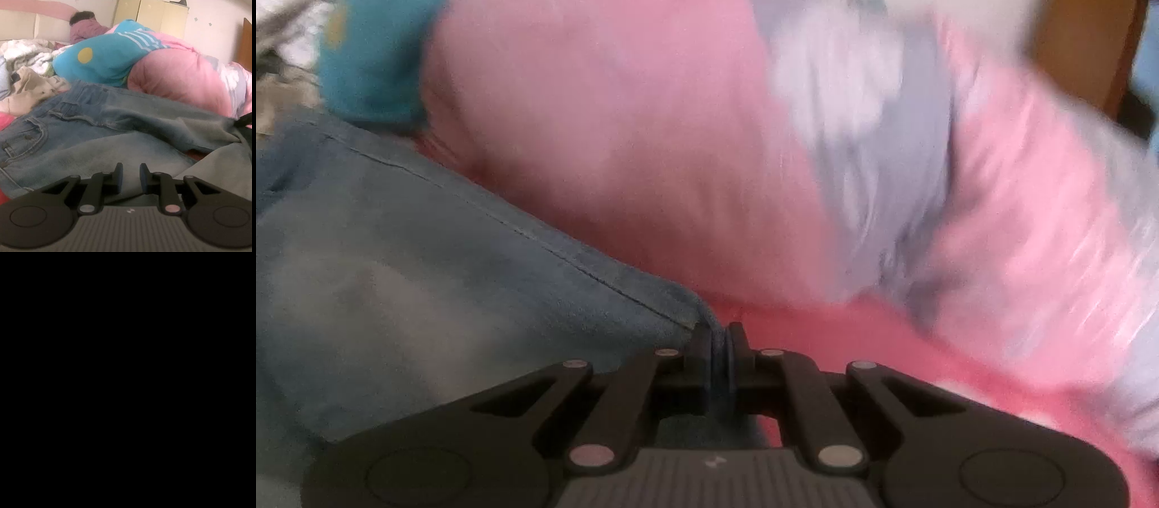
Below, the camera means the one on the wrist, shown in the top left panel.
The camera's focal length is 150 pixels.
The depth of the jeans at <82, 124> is 0.250 metres.
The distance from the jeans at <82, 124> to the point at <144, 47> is 0.310 metres.
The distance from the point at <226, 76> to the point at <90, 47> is 0.476 metres.
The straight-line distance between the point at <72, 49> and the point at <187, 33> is 2.265 metres.
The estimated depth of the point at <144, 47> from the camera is 0.396 metres.
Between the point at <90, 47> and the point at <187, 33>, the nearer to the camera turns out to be the point at <90, 47>.
